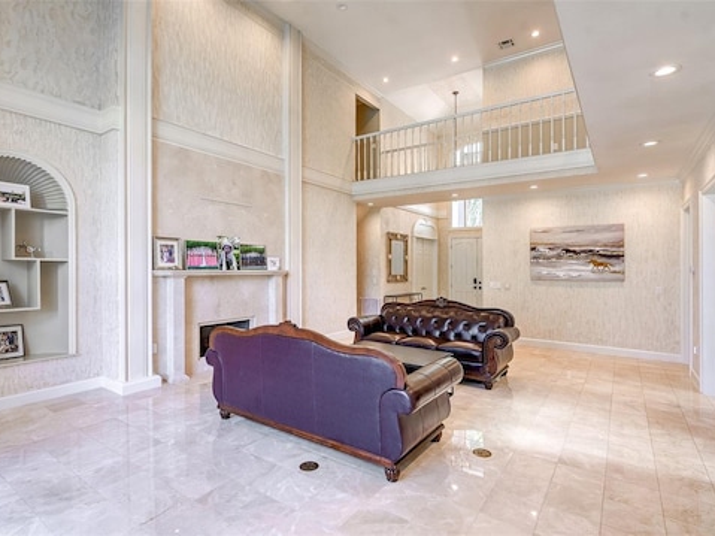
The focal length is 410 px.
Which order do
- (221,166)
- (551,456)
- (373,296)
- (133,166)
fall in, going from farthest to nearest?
1. (373,296)
2. (221,166)
3. (133,166)
4. (551,456)

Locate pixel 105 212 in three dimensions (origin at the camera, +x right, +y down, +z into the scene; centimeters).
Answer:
(-276, -61, 446)

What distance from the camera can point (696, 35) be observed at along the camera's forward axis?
7.42 feet

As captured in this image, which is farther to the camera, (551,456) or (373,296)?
(373,296)

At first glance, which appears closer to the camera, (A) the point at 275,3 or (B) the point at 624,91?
(B) the point at 624,91

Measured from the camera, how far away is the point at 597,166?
5136 mm

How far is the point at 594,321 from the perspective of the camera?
6436 millimetres

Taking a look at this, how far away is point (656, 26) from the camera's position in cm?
217

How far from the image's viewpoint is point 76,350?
438 centimetres

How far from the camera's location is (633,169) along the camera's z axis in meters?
5.32

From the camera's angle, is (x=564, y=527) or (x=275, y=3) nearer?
(x=564, y=527)

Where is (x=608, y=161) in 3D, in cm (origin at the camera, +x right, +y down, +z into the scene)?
(305, -129, 491)

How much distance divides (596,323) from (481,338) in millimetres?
2805

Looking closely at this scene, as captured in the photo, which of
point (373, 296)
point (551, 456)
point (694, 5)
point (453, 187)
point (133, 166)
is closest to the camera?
point (694, 5)

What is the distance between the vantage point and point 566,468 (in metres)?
2.70

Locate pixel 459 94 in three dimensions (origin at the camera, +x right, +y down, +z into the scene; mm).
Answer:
(2474, -4221, 9877)

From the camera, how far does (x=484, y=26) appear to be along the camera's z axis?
651cm

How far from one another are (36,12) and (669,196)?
8149 mm

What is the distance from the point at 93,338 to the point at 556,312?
21.7 ft

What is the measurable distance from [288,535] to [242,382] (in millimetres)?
1578

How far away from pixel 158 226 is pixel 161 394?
6.31ft

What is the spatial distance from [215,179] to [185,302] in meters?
1.66

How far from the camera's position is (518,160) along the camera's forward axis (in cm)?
587
